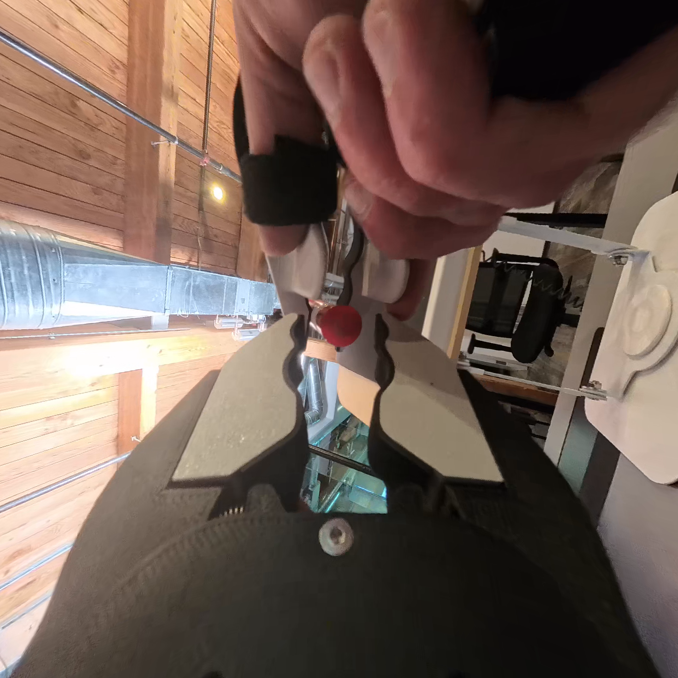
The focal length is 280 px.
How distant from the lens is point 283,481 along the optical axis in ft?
0.242

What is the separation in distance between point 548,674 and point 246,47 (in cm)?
13.8

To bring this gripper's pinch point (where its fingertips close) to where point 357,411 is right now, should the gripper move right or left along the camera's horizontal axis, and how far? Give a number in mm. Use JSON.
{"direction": "right", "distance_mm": 24}

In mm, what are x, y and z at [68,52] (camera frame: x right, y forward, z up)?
(-1699, 1788, 1801)

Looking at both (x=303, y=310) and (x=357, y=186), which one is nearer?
(x=357, y=186)

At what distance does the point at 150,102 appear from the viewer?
203.2cm

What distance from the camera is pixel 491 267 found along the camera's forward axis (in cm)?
181.7

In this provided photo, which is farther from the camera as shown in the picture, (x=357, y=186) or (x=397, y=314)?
(x=397, y=314)

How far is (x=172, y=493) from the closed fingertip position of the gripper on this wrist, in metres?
0.100

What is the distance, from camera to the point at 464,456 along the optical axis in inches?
2.61

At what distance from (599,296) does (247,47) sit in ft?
1.483

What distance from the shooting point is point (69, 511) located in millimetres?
2298

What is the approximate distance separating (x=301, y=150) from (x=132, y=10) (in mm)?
3295

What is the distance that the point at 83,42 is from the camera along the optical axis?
1842mm

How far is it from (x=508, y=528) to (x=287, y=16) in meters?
0.117

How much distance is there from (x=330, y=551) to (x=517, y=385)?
108.84 inches

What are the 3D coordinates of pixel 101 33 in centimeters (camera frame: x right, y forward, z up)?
(-159.5, 190.8, 204.7)

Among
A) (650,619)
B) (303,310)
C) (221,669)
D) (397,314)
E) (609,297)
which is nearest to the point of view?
(221,669)

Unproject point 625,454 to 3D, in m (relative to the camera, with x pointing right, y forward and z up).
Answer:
(0.244, 0.242, -0.098)

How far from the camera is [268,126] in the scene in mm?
88

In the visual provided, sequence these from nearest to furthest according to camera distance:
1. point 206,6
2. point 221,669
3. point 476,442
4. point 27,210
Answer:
point 221,669, point 476,442, point 27,210, point 206,6

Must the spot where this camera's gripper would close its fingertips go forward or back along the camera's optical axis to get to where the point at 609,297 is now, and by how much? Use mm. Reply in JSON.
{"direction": "forward", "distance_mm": 191}

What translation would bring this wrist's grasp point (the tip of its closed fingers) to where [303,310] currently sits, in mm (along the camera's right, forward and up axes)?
(-19, 7, 5)

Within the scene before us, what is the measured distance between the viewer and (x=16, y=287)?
1183 mm

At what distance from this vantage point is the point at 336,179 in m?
0.102

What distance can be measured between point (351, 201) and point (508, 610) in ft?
0.314

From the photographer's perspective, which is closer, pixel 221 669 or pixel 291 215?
pixel 221 669
